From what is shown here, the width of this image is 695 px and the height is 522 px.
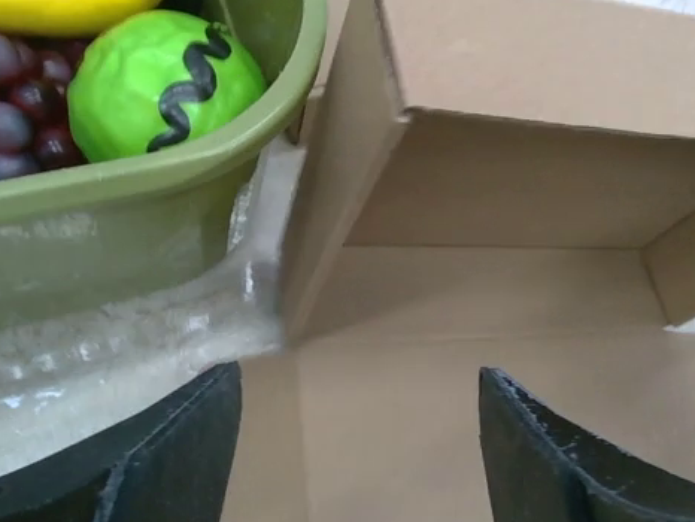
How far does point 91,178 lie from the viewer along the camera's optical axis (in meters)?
0.165

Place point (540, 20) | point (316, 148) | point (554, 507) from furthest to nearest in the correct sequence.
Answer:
point (316, 148) → point (540, 20) → point (554, 507)

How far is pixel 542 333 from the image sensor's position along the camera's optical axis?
0.357 metres

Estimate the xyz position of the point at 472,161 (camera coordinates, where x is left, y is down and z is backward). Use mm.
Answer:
(-59, -46, -271)

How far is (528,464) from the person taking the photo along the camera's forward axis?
0.093 metres

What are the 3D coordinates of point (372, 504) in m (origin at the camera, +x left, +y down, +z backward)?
(-0.013, 0.130, -0.304)

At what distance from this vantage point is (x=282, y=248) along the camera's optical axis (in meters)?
0.318

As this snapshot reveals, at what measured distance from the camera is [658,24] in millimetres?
196

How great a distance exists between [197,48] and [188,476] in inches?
6.77

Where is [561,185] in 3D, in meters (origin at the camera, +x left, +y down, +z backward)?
(-0.112, -0.039, -0.297)

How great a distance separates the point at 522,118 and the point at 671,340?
0.290 m

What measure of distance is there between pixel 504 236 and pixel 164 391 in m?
0.214

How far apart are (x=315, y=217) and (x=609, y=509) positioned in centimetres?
19.4

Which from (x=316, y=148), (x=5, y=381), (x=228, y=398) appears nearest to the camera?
(x=228, y=398)

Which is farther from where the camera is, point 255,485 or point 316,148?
point 255,485

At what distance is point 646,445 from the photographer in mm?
344

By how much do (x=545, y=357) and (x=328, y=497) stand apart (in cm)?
15.6

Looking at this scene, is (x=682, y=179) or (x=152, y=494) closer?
(x=152, y=494)

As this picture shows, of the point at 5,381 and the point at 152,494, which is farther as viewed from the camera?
the point at 5,381

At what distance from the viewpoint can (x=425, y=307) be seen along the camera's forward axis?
0.347 meters

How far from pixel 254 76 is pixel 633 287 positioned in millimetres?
289

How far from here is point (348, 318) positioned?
33.6cm

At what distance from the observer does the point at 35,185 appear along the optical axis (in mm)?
161
